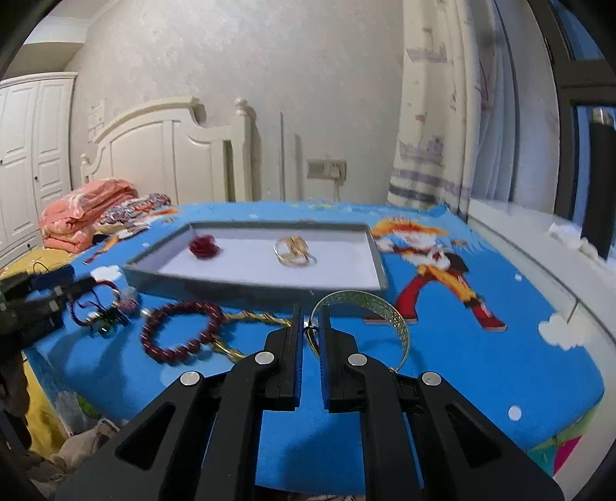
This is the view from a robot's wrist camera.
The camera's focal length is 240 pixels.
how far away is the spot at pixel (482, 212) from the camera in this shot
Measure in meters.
Around 0.384 m.
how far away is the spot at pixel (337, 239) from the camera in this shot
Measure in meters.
Around 0.349 m.
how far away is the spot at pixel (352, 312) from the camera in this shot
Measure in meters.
Around 0.201 m.
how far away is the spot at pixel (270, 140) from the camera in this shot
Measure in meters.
Around 0.992 m.
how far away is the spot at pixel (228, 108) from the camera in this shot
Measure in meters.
Around 0.949 m.
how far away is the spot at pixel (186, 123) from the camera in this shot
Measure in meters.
Around 0.953 m.
